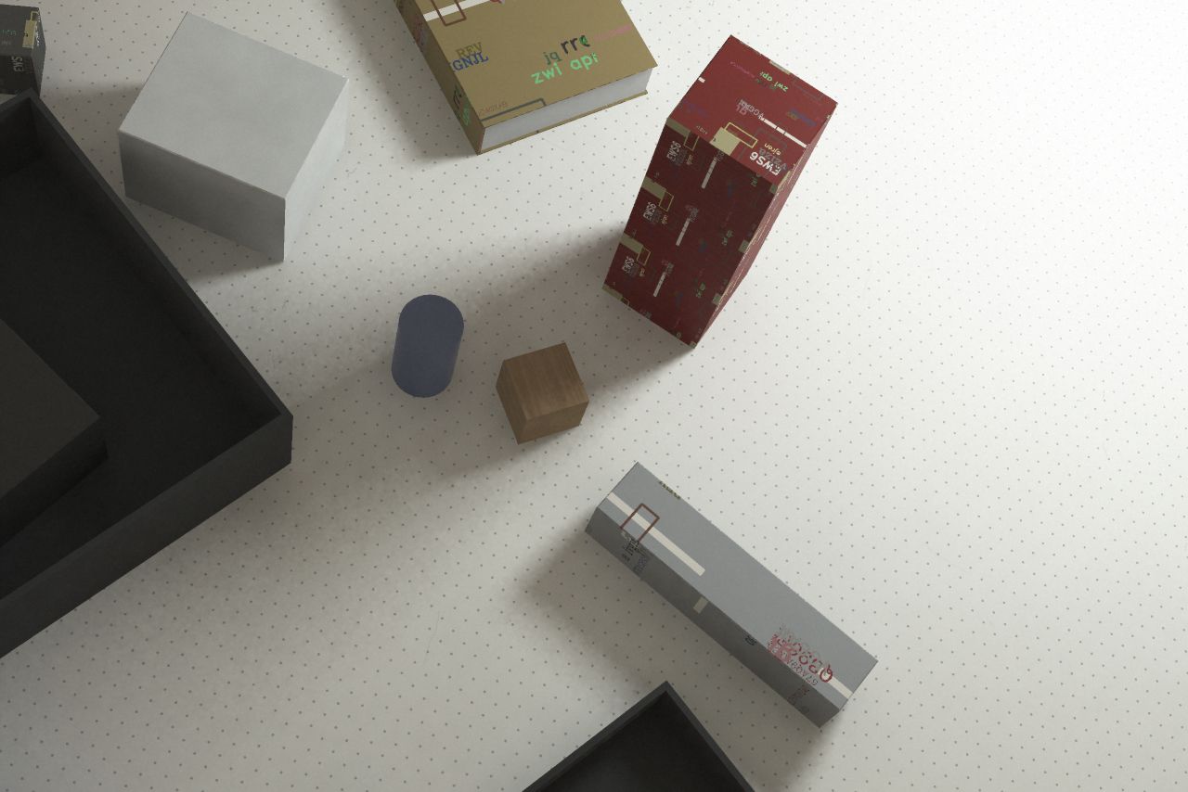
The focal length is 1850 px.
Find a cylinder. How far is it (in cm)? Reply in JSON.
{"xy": [427, 345], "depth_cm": 108.5}
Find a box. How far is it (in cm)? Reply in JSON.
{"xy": [716, 188], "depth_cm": 103.0}
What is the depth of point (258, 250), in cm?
116.2
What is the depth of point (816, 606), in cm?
113.4
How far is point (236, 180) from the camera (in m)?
1.091
